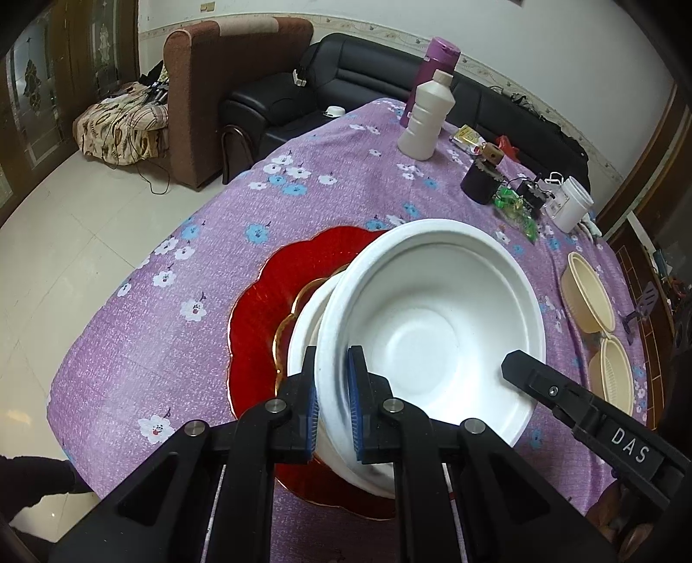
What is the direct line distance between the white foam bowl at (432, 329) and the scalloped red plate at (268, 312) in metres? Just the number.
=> 0.099
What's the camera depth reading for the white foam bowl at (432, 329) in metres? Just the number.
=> 0.149
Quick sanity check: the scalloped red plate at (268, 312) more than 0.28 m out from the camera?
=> No.
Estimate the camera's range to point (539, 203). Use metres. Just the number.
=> 0.364
